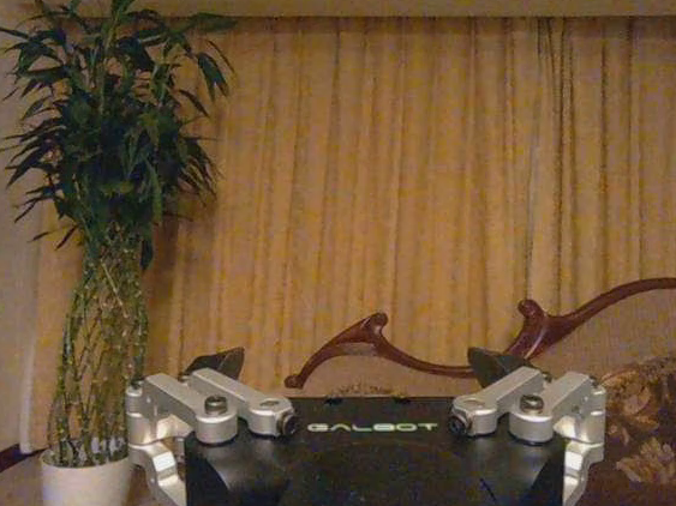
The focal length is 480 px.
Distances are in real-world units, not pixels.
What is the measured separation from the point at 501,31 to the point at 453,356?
1629 mm

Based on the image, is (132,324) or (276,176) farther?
(276,176)

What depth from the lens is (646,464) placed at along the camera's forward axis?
1.371m

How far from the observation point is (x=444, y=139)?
233.3cm

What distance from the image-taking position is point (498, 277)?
2265 millimetres

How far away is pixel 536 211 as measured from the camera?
227.1cm

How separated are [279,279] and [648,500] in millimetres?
1955

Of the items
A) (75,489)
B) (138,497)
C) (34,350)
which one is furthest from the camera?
(34,350)

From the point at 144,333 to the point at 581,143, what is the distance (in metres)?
2.162

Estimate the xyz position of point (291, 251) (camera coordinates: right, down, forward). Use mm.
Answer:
(-236, -10, 2384)

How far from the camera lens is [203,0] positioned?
2.233 m

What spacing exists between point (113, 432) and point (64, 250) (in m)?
1.047

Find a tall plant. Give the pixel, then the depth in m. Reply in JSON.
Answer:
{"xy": [115, 192], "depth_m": 1.672}

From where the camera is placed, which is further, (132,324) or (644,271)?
(644,271)

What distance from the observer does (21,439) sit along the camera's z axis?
2.405m

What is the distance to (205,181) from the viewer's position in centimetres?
203.1

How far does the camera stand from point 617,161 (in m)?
2.269

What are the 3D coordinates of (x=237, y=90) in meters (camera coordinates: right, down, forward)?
(-0.513, -0.829, 2.384)
